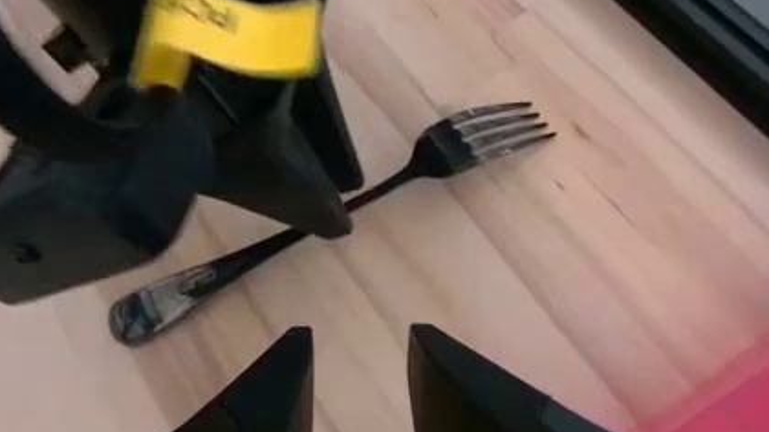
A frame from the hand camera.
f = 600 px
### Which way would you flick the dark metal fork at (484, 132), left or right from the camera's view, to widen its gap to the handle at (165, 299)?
right

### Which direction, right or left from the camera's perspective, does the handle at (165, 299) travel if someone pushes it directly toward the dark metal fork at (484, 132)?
right

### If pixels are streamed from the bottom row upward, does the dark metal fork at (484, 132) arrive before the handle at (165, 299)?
no

